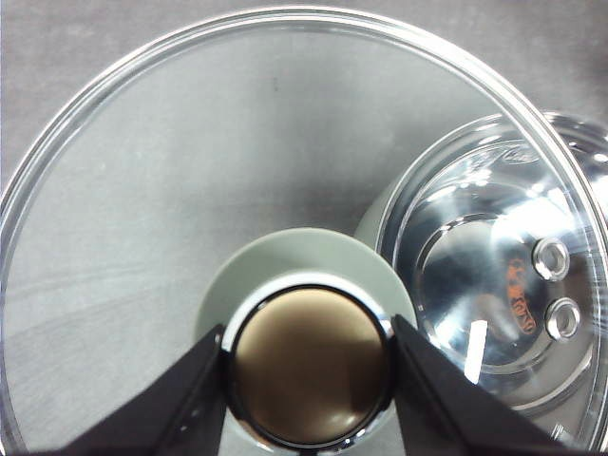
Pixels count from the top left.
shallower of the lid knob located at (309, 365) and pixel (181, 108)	The lid knob located at (309, 365).
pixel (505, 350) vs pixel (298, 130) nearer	Pixel (505, 350).
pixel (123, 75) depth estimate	5.9 inches.
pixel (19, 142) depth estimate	17.2 inches.
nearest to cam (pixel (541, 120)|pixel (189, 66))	Pixel (541, 120).
